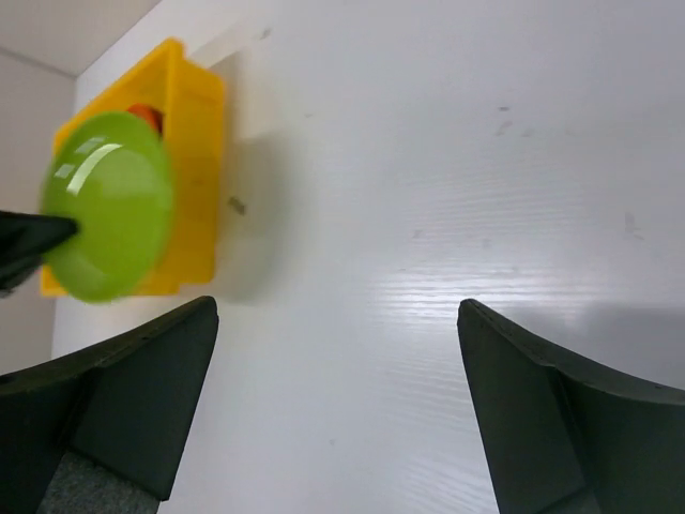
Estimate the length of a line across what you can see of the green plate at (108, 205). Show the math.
Real span ≈ 15.9 cm
Opposite edges: (107, 111), (107, 301)
Span in pixels = 301 − 111 = 190 px
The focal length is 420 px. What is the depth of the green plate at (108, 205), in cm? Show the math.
Depth = focal length × real span ÷ span in pixels = 420 × 15.9 ÷ 190 = 35.1 cm
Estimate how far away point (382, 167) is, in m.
0.29
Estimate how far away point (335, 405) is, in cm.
30.0
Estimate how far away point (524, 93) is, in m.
0.23
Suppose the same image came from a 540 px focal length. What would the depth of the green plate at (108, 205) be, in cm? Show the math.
Depth = focal length × real span ÷ span in pixels = 540 × 15.9 ÷ 190 = 45.2 cm
